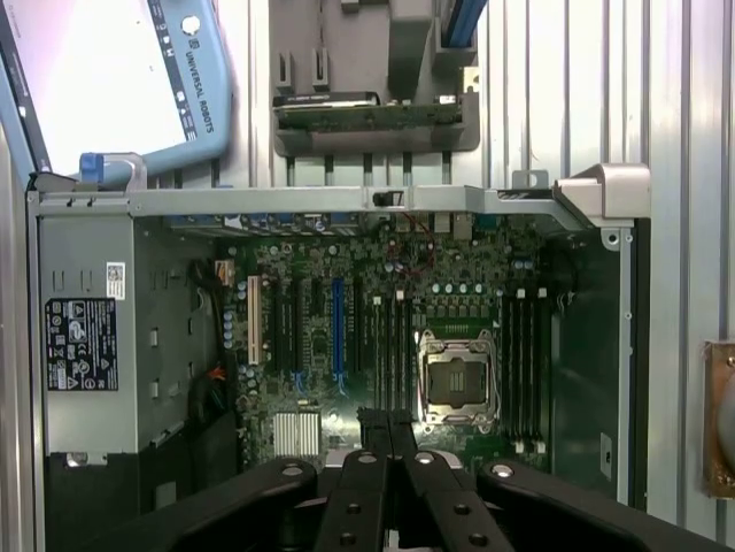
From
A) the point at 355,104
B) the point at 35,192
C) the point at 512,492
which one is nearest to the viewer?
the point at 512,492

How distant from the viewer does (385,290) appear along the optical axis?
17.57 inches

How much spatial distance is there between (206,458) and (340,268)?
0.21 meters

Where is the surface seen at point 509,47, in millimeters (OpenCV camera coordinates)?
(147, -240, 462)

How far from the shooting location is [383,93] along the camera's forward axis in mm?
458

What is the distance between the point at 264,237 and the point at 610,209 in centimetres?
30.4

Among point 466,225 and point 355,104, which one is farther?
point 466,225

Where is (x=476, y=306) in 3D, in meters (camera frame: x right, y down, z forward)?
(0.107, 0.025, 0.443)

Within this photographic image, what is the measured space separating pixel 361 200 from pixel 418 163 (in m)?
0.19

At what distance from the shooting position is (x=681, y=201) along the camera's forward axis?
0.46 m

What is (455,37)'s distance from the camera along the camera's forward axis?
0.40m

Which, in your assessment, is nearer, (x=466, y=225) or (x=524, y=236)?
(x=466, y=225)

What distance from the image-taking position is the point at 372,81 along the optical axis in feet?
1.50

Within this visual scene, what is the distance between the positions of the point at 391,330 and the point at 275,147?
0.22 metres

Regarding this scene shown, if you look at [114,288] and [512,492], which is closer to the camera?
[512,492]

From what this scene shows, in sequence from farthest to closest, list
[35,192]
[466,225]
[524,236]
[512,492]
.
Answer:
[524,236] > [466,225] > [35,192] > [512,492]

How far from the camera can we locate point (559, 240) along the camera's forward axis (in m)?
0.41

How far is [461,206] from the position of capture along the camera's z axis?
293 mm

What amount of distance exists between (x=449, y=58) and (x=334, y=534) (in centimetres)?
44.4

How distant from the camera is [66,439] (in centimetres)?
31.1

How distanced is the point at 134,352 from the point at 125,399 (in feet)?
0.11

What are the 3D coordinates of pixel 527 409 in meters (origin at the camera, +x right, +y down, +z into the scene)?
(0.159, 0.127, 0.443)

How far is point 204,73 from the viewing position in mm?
439
